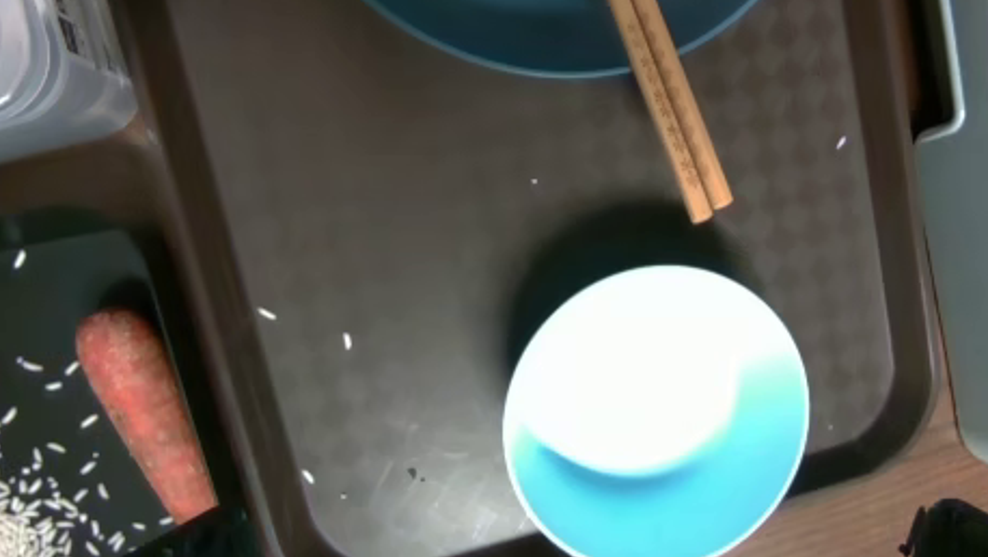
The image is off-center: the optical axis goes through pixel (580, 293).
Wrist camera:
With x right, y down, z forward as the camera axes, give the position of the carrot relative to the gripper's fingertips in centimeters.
-16.2, -1.2, 15.2
